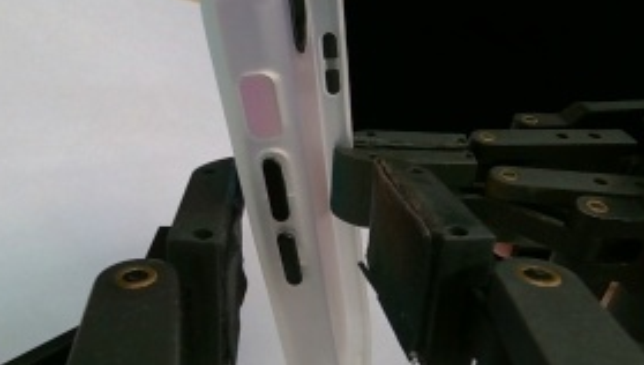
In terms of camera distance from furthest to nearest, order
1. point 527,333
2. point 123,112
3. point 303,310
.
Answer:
point 123,112 > point 303,310 > point 527,333

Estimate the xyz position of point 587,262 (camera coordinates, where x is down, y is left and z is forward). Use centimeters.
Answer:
(2.0, -6.6, 13.2)

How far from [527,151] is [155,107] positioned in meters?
0.262

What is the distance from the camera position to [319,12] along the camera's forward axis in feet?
0.428

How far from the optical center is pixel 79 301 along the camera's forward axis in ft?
0.678

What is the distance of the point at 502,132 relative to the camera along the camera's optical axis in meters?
0.167

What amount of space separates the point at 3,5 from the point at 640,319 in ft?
1.218

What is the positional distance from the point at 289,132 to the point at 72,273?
0.591 feet

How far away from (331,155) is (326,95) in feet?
0.063

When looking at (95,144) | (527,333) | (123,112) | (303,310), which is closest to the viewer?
(527,333)

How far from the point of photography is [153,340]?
5.8 cm

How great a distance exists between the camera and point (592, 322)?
65mm

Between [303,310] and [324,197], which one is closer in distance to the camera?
[303,310]

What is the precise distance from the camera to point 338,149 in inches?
5.83

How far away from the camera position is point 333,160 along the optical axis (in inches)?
5.79

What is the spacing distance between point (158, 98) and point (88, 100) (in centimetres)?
5.9

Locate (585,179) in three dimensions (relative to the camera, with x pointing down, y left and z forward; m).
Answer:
(-0.001, -0.070, 0.142)

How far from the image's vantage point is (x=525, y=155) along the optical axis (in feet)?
0.520

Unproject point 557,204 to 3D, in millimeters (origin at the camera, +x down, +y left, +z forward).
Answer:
(6, -61, 136)

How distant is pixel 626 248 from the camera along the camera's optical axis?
0.132 meters

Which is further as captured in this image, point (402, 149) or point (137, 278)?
point (402, 149)

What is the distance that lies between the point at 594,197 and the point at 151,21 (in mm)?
391

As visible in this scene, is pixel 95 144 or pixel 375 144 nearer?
pixel 375 144
